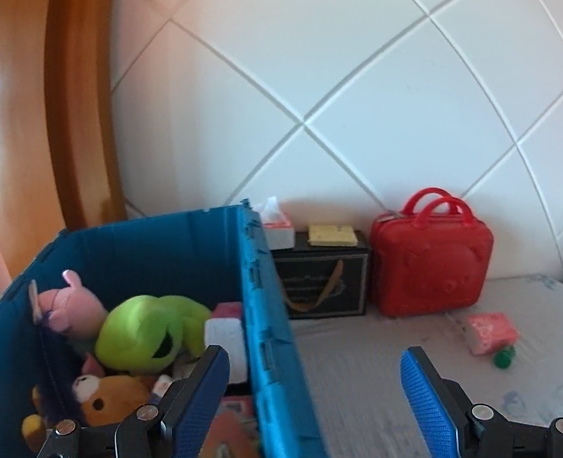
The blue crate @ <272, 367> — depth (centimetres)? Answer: 19.9 centimetres.
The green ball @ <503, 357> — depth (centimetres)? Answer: 47.3 centimetres.
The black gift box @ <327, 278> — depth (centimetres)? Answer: 65.3 centimetres.
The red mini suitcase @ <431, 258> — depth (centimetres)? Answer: 59.1 centimetres.
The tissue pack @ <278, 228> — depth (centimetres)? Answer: 62.5 centimetres.
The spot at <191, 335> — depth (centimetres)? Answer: 40.8 centimetres.
